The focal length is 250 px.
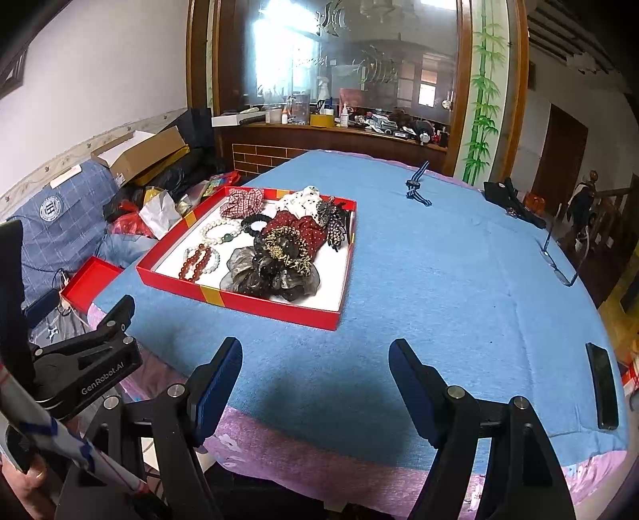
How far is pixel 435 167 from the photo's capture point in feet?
2.813

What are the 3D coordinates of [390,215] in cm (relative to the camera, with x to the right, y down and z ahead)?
(14.9, -11.9, 45.8)

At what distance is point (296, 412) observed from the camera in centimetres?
18.2

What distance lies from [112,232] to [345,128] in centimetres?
109.9

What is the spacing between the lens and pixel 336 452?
0.156 meters

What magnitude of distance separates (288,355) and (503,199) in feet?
2.650

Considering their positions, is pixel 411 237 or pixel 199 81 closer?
pixel 411 237

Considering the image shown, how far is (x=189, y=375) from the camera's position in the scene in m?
0.193

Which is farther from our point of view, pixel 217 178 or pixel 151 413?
pixel 217 178

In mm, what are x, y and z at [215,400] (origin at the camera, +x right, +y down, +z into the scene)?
(-36, 45, 76)

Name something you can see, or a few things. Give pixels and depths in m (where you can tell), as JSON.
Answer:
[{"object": "black phone", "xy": [603, 386]}, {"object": "shallow red box", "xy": [244, 301], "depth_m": 0.245}, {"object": "white bead bracelet", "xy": [219, 231]}, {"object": "striped blue strap", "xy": [417, 185]}, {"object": "red bead bracelet", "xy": [196, 262]}]

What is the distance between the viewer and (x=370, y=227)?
414mm

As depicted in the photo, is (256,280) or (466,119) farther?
(466,119)

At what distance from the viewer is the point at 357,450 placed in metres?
0.157

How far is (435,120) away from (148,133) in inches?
58.71

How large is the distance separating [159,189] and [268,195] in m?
0.688

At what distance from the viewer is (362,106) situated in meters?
0.949

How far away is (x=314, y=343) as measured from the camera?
0.237 m
